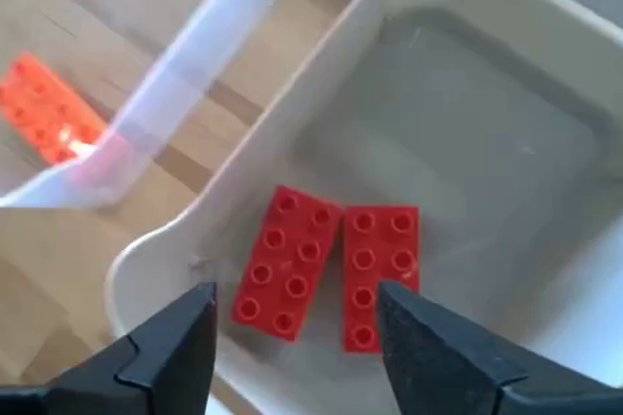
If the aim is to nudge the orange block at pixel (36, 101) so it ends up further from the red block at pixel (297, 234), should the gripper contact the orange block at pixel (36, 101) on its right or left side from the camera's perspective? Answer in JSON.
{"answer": "right"}

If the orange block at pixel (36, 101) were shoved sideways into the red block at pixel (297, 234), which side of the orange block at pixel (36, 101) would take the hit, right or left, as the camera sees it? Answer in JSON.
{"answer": "right"}

